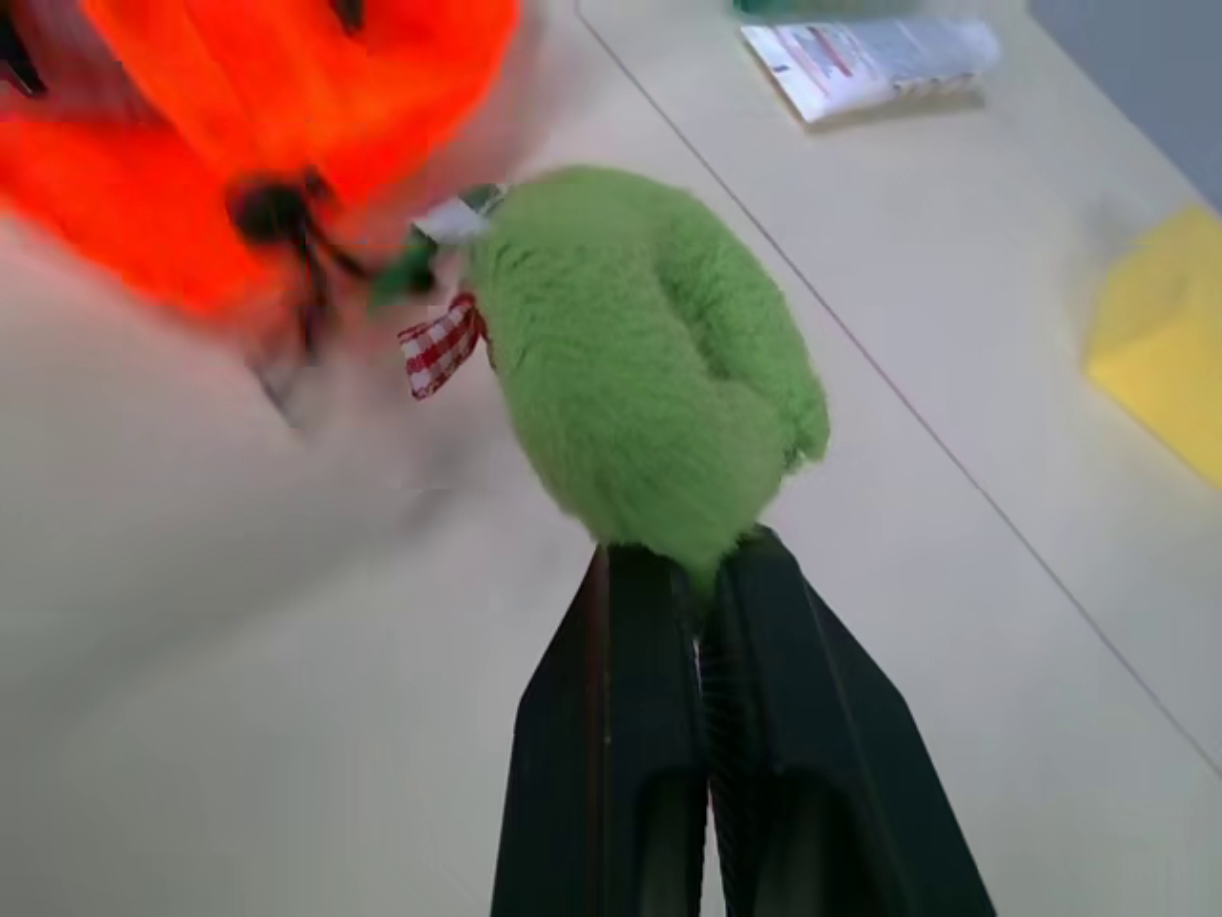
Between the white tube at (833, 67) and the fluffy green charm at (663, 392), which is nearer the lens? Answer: the fluffy green charm
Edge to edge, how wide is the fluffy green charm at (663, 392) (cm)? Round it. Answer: 5 centimetres
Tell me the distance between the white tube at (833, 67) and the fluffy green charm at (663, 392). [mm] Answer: 345 millimetres
